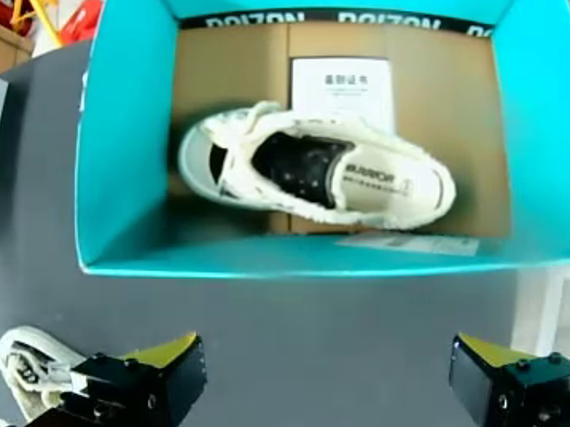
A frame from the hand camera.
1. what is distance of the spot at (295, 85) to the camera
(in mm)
353
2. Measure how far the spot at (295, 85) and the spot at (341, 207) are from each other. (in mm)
168
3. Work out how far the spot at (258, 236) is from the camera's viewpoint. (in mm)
339
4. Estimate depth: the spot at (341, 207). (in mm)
261
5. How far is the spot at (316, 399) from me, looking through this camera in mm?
344
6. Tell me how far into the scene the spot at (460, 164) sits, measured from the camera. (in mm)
323
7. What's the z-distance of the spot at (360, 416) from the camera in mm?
337
